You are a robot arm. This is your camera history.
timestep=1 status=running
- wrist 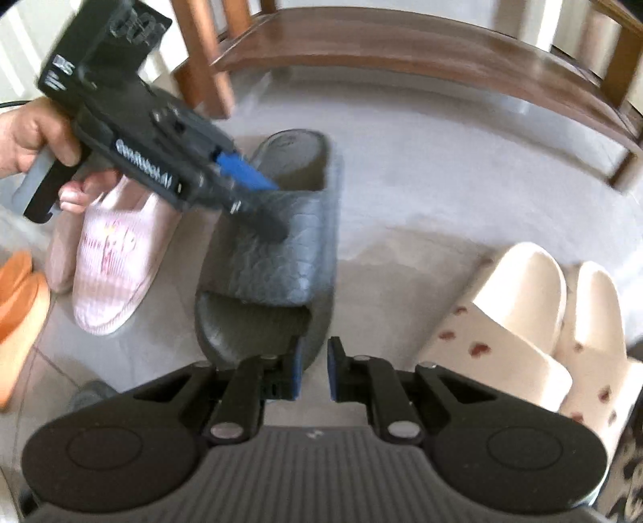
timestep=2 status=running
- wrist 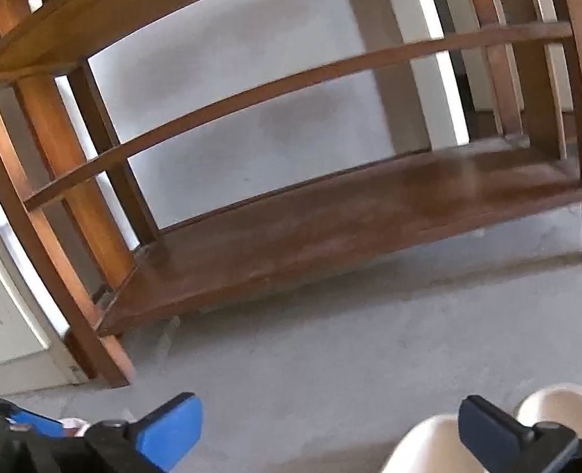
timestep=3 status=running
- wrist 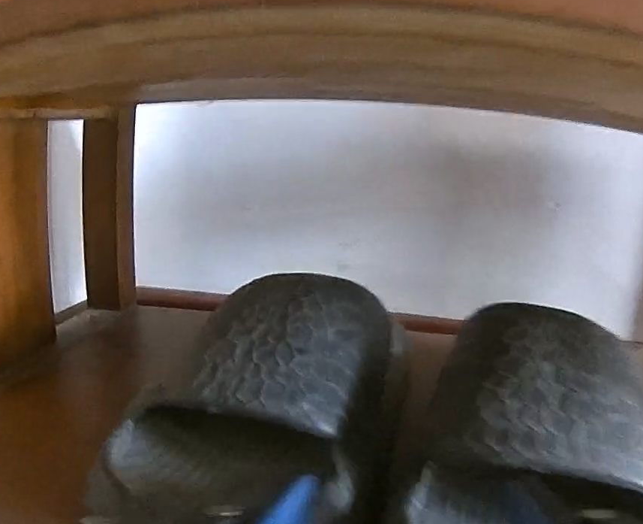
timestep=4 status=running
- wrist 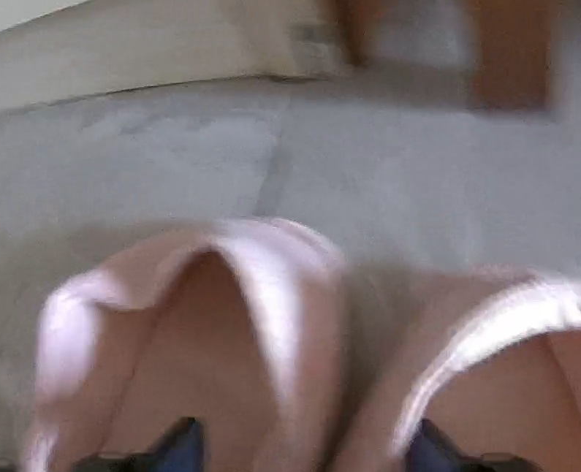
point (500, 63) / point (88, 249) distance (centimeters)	21
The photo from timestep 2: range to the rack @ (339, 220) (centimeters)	51
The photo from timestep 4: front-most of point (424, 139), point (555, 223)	point (555, 223)
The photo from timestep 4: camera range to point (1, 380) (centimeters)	25
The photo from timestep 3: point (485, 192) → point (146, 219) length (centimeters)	33
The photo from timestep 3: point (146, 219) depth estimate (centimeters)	56
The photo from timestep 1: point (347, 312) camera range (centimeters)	24
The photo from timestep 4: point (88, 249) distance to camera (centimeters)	27
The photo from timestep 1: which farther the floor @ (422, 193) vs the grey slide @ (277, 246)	floor
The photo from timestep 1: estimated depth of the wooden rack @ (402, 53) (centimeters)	27
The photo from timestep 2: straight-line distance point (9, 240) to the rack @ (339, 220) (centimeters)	46
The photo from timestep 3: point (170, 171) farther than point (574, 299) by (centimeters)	8
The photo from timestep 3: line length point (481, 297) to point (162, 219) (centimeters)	32
